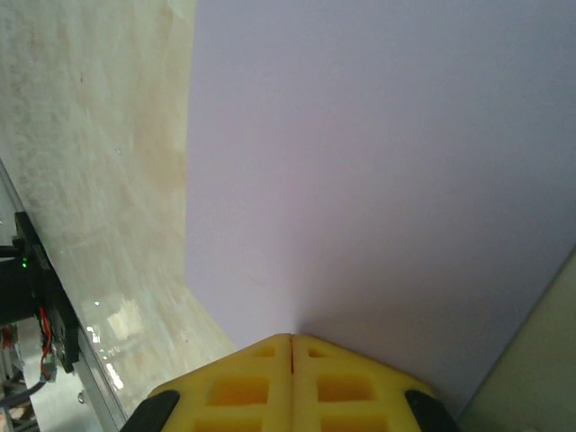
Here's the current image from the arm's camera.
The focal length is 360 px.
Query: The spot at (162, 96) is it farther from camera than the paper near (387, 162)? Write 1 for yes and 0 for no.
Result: 1
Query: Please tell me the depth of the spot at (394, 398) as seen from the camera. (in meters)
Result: 0.061 meters
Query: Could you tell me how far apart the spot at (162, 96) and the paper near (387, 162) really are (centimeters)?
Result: 9.5 centimeters
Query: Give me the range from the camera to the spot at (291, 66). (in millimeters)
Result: 83 millimeters
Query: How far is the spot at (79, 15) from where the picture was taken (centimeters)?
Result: 17.7 centimeters
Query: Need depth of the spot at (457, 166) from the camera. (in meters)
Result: 0.060 meters
